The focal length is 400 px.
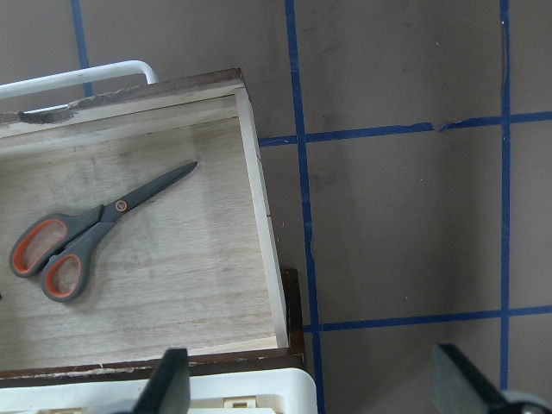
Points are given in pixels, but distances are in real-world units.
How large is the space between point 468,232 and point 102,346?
0.420 meters

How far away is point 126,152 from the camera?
0.377 meters

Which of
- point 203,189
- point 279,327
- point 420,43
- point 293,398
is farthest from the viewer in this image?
point 420,43

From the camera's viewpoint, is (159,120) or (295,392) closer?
(295,392)

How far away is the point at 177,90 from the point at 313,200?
223 mm

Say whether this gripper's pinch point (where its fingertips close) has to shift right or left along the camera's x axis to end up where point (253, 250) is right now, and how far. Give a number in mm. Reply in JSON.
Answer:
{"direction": "left", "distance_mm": 34}

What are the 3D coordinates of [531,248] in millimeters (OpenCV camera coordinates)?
(306, 48, 480)

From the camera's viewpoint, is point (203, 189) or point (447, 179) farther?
point (447, 179)

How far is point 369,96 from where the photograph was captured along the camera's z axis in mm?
457

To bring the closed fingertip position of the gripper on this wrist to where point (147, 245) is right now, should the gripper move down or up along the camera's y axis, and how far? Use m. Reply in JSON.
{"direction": "up", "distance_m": 0.023}

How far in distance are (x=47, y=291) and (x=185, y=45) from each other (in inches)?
11.65

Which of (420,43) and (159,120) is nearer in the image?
(159,120)

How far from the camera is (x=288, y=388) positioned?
27.1 centimetres

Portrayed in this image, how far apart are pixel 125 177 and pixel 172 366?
282 millimetres

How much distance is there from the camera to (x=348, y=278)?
49.2 cm

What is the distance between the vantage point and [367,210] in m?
0.478

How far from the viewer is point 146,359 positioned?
1.234 ft

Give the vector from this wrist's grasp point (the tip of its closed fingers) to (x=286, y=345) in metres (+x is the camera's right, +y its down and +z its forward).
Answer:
(-0.004, 0.052, 0.160)

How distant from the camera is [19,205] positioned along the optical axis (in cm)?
38.1

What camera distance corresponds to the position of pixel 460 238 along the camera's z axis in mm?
481

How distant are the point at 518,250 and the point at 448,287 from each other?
0.093 m

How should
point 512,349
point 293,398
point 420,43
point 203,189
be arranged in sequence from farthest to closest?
point 512,349 → point 420,43 → point 203,189 → point 293,398

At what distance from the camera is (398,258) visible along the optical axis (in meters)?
0.487

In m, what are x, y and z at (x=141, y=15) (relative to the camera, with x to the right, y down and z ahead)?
(-0.152, -0.217, 0.451)

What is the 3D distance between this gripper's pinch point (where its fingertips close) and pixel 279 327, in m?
0.168

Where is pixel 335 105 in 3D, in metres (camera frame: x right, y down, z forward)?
(0.067, -0.118, 0.460)

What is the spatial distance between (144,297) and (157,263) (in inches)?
1.36
